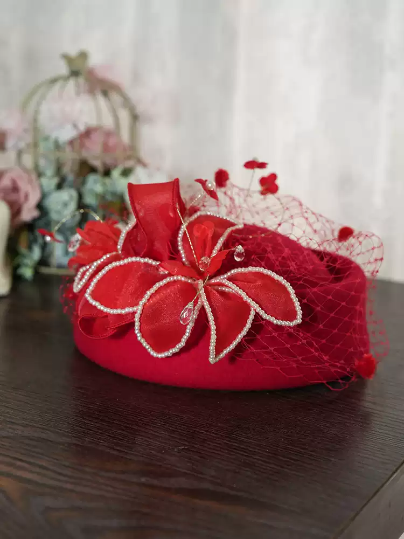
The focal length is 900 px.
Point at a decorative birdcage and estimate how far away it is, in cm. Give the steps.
Location: (76, 156)
Edges: (53, 272), (87, 54)
Apparent size = √((87 − 53)² + (272 − 54)²) = 221 px
True size ≈ 21.8 cm
Depth = focal length × true size ÷ apparent size = 900 × 21.8 ÷ 221 = 88.8 cm
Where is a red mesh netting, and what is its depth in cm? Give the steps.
Location: (308, 278)
Edges: (187, 186), (381, 356)
Apparent size = √((381 − 187)² + (356 − 186)²) = 258 px
True size ≈ 15.4 cm
Depth = focal length × true size ÷ apparent size = 900 × 15.4 ÷ 258 = 53.7 cm
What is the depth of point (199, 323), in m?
0.499
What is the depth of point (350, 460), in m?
0.442
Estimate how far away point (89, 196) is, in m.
0.858
